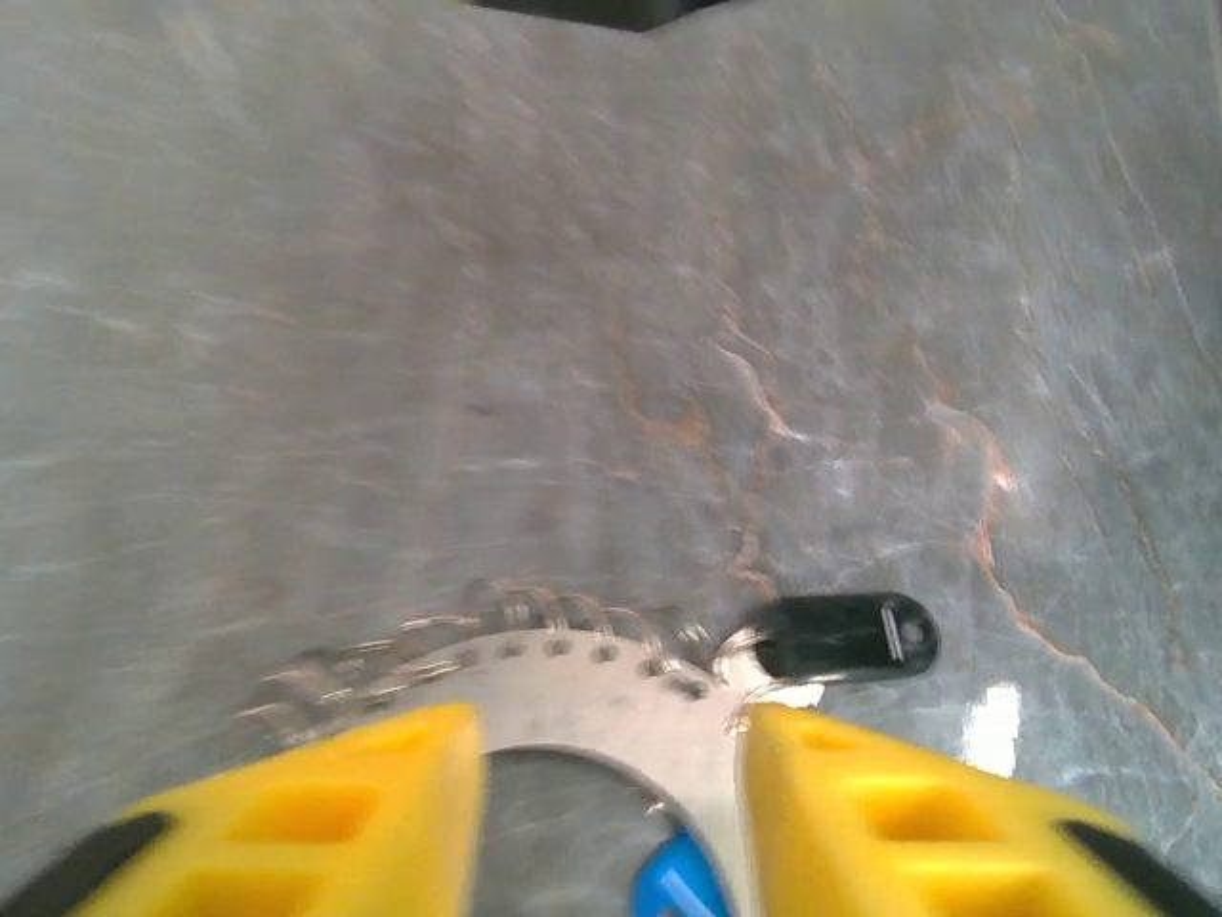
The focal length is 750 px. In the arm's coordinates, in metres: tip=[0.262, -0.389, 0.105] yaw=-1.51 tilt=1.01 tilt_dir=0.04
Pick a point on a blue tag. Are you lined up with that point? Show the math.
Blue tag: at (678, 887)
Going straight down, the gripper lands at: (607, 824)
Error right in the image ≈ 0.015 m
Error up in the image ≈ -0.013 m
Image right, in the arm's axes = (cos(yaw), sin(yaw)) = (cos(-1.51), sin(-1.51)) = (0.061, -0.998)
Image up, in the arm's axes = (-sin(yaw), cos(yaw)) = (0.998, 0.061)
Move = error right × image right + error up × image up = 0.015 × (0.061, -0.998) + (-0.013) × (0.998, 0.061) = (-0.012, -0.016) m
Target = tip + move = (0.262, -0.389) + (-0.012, -0.016) = (0.250, -0.405) m
Length of the move = √((-0.012)² + (-0.016)²) = 0.02000 m
Lined up (within 0.02 m)? 0.02000 ≥ 0.02, so no
